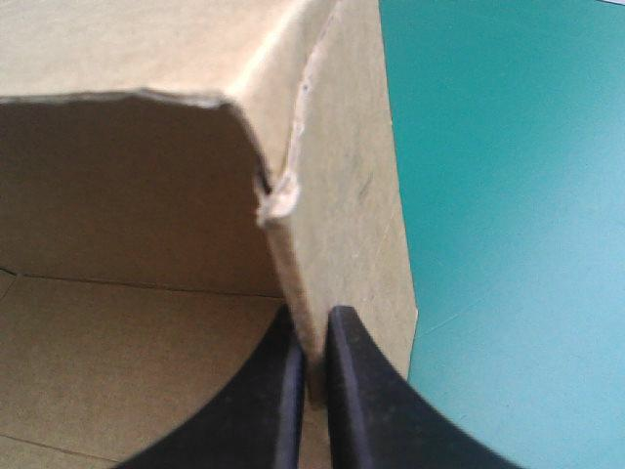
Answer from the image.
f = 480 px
Operator: So how far is pixel 550,448 from pixel 312,105?
[1] 19.2 cm
[2] 5.6 cm
[3] 10.4 cm
[4] 35.4 cm
Robot: [1]
Operator: Check whether the distance from the camera to pixel 312,105 exceeds 4.2 cm.
[1] Yes
[2] No
Robot: [1]
Operator: How far away does pixel 334,296 sit from the point where this was shot?
[1] 10.9 cm
[2] 17.6 cm
Robot: [1]
Operator: What's the depth of pixel 366,305 in this frame?
[1] 13.9 cm
[2] 5.0 cm
[3] 23.1 cm
[4] 8.3 cm
Robot: [1]
Operator: what is distance of pixel 550,448 to the camera
[1] 20.4 cm
[2] 13.3 cm
Robot: [1]
Operator: does pixel 492,212 sit further than 20 cm away from the lens
[1] Yes
[2] No
Robot: [1]
Operator: Tell me if pixel 322,374 is farther away than pixel 228,435.
[1] No
[2] Yes
Robot: [2]
